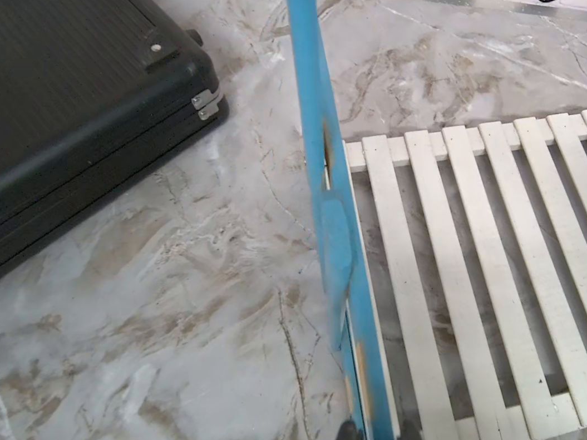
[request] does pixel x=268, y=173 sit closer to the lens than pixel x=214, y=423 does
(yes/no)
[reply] No.
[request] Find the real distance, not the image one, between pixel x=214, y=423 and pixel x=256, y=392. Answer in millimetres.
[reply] 27
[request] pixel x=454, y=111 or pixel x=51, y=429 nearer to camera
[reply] pixel x=51, y=429
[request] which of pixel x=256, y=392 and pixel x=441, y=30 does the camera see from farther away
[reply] pixel x=441, y=30
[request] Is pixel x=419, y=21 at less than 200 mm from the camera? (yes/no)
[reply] No.
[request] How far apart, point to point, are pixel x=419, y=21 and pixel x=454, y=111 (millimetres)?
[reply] 102
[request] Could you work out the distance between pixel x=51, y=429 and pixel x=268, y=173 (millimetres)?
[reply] 189
